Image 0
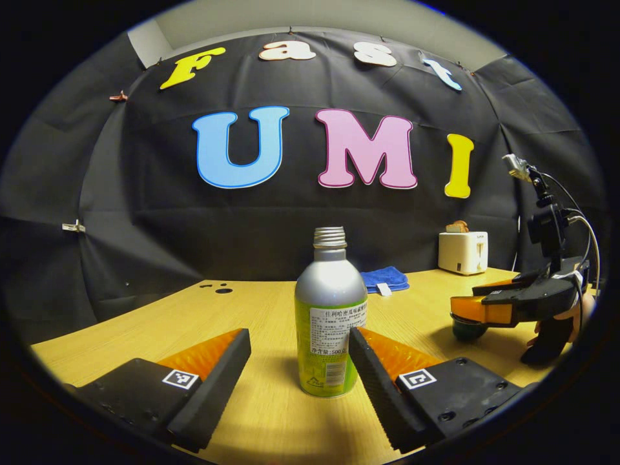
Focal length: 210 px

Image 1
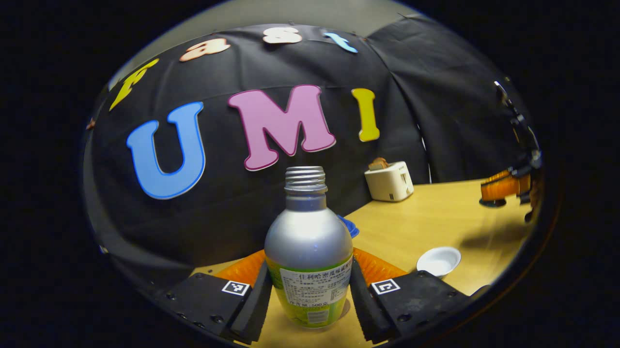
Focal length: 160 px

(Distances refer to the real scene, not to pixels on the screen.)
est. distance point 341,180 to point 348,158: 121 mm.
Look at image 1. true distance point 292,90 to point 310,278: 614 mm.
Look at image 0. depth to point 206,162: 557 mm.
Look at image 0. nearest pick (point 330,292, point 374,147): Point 330,292.
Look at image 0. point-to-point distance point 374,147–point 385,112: 176 mm.
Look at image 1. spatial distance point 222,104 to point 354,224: 658 mm.
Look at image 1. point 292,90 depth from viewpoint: 498 mm.
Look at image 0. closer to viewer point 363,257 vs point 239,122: Point 239,122.
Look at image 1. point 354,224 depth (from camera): 514 mm.
